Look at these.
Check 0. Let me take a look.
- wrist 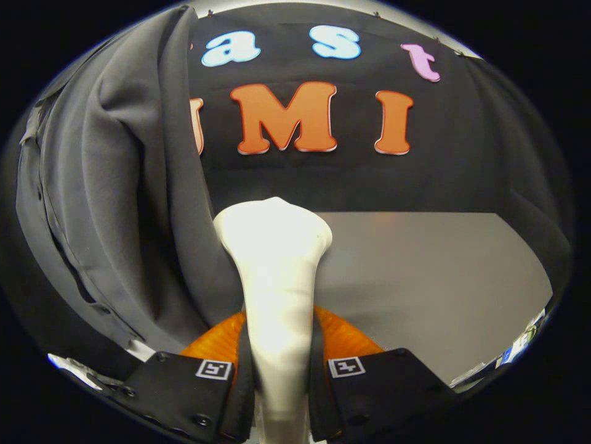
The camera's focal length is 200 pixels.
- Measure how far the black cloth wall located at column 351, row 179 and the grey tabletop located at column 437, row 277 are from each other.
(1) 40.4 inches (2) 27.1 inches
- (2)
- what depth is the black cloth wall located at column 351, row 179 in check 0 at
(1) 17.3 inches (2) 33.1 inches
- (2)
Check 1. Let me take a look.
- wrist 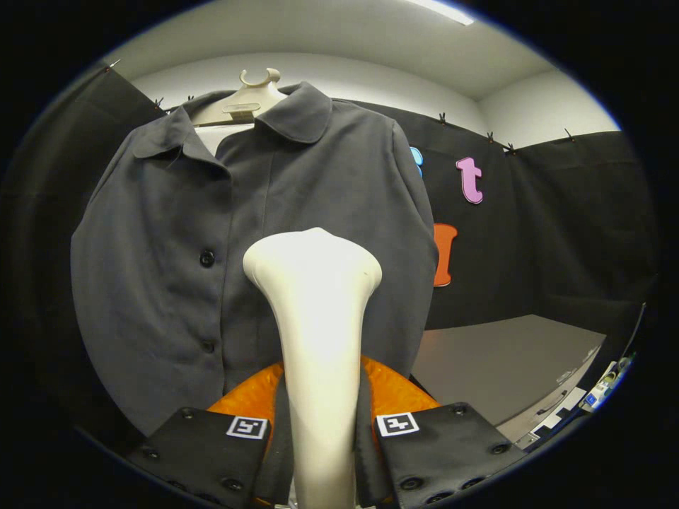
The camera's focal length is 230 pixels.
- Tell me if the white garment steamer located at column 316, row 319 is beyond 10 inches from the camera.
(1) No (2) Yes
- (1)
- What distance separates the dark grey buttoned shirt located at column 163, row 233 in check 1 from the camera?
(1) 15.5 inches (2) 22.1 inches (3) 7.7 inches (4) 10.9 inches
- (3)
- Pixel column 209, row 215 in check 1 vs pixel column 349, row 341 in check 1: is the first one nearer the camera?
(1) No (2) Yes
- (1)
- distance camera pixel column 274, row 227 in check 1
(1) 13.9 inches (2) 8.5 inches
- (2)
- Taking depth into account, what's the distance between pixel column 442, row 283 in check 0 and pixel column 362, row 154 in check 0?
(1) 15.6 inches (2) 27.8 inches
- (2)
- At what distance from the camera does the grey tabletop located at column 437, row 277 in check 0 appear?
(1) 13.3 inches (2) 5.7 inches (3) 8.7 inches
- (3)
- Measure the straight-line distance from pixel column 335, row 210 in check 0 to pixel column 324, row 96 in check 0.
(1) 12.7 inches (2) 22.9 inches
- (2)
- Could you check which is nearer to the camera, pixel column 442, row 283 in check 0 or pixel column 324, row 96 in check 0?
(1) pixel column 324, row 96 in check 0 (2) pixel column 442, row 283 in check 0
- (2)
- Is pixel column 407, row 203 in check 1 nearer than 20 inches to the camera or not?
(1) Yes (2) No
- (1)
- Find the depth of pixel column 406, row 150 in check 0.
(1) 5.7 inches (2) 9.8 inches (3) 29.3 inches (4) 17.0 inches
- (3)
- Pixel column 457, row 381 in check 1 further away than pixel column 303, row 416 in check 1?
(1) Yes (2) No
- (1)
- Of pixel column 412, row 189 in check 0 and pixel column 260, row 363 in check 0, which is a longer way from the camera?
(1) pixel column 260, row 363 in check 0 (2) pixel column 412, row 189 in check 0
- (2)
